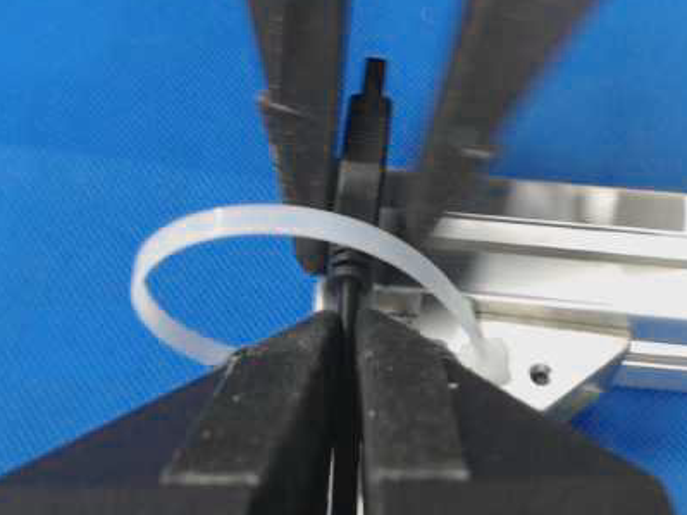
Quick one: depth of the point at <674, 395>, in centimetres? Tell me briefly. Relative to the camera, the point at <674, 395> sits at a depth of 21.9 cm.
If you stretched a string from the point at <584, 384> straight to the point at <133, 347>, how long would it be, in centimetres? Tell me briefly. The 3D distance between the point at <584, 384> and the point at <133, 347> comes to 8.9 cm.
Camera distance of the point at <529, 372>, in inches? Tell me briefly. Seen from the camera, the point at <529, 372> lies at a depth of 7.7 in.
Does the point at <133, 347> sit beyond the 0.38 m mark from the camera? nope
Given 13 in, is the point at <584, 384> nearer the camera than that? yep
